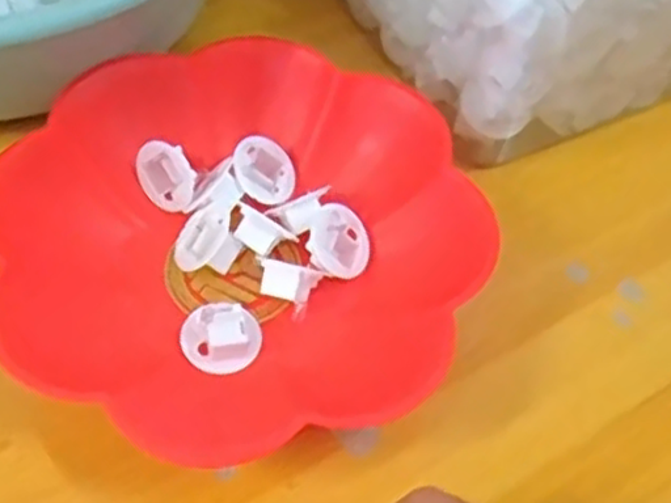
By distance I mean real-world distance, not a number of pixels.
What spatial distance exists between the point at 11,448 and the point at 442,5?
255mm

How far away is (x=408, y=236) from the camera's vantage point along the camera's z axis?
371 mm

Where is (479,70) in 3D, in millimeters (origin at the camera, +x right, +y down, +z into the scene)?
(63, -79, 371)

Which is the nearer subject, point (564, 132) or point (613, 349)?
point (613, 349)

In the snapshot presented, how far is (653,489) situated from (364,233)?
15.7 cm

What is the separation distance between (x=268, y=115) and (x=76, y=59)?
10.1cm

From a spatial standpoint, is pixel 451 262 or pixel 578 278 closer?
pixel 451 262

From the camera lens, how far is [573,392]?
1.176 ft

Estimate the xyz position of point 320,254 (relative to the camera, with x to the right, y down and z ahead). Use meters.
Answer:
(-0.006, 0.001, 0.361)

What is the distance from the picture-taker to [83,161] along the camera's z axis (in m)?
0.368

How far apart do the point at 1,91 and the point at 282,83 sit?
0.450 feet

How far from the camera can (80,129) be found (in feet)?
1.216

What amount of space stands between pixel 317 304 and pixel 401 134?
8.8 centimetres

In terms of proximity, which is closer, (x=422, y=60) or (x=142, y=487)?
(x=142, y=487)

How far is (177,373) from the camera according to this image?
1.115 feet

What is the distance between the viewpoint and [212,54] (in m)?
0.390

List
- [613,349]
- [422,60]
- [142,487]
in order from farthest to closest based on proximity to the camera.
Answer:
[422,60]
[613,349]
[142,487]

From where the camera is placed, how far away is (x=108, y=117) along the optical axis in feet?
1.237

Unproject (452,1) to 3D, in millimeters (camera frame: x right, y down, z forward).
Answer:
(50, -106, 361)

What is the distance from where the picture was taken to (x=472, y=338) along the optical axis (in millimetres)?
365

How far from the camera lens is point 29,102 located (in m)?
0.412

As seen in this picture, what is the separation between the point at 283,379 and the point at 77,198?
4.66 inches

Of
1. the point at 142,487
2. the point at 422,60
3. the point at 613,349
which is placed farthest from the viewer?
the point at 422,60
